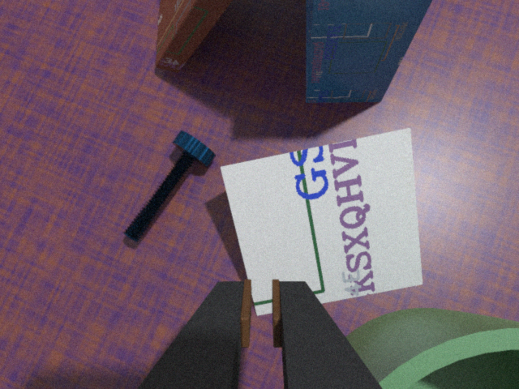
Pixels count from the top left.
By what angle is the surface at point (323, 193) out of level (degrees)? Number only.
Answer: 32
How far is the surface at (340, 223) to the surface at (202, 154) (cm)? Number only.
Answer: 6.5
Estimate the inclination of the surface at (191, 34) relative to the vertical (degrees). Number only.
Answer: 0
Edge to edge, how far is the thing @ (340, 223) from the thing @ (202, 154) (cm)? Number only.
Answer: 1.3
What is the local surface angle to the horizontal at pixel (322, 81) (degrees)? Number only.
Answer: 90
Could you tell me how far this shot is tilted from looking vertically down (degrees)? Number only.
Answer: 12
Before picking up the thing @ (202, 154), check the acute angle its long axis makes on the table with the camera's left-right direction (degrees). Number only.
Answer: 55
